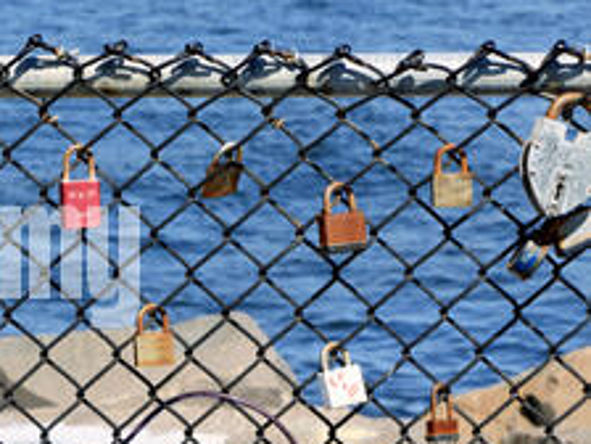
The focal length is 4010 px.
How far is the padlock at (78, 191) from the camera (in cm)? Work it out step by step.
Edge pixels: (78, 144), (81, 229)
Actual size ≈ 15.9 cm
Size in the image = √((81 − 78)² + (229 − 144)²) = 85 px
Depth = focal length × actual size / size in the image = 4010 × 15.9 / 85 = 750.1 cm
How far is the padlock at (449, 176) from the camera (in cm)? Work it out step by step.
Edge pixels: (451, 143), (451, 209)
Actual size ≈ 12.4 cm
Size in the image = 209 − 143 = 66 px
Depth = focal length × actual size / size in the image = 4010 × 12.4 / 66 = 753.4 cm
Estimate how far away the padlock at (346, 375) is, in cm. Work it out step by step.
Edge pixels: (332, 341), (349, 408)
Actual size ≈ 13.4 cm
Size in the image = √((349 − 332)² + (408 − 341)²) = 69 px
Depth = focal length × actual size / size in the image = 4010 × 13.4 / 69 = 778.8 cm
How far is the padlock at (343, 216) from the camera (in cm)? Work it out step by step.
Edge pixels: (341, 181), (341, 251)
Actual size ≈ 13.2 cm
Size in the image = 251 − 181 = 70 px
Depth = focal length × actual size / size in the image = 4010 × 13.2 / 70 = 756.2 cm
